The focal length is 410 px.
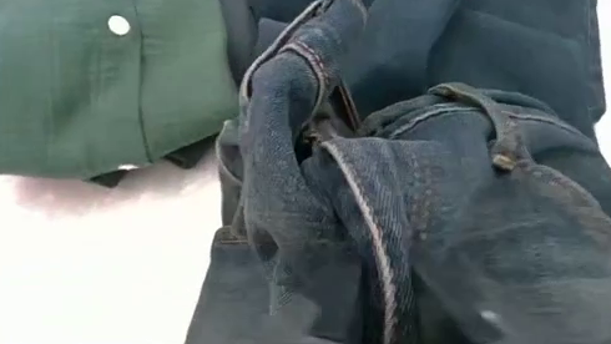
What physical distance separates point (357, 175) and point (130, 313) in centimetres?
23.3

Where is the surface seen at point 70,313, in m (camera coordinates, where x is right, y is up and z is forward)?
(-0.156, -0.095, 0.279)

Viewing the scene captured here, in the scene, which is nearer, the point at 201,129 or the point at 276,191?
the point at 276,191

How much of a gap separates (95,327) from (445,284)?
269mm

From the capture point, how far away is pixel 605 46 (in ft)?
1.176

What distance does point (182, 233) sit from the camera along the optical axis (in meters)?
0.301

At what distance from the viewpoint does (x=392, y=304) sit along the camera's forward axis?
0.270 ft

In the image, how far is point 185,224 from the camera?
0.304 meters

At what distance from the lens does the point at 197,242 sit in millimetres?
296

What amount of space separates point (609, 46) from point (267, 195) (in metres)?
0.404

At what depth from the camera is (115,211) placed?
0.314 meters

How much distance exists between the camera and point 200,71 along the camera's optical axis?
301mm

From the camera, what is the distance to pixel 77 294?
28.5 centimetres

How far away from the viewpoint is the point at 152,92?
0.288m

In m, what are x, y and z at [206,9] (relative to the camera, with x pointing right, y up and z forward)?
(-0.074, 0.123, 0.320)

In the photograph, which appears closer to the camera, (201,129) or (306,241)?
(306,241)

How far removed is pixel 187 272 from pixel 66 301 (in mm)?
82

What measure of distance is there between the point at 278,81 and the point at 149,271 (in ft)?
0.704

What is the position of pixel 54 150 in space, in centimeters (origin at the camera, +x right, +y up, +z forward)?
(-15.7, 1.3, 26.9)

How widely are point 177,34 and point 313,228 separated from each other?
246 mm
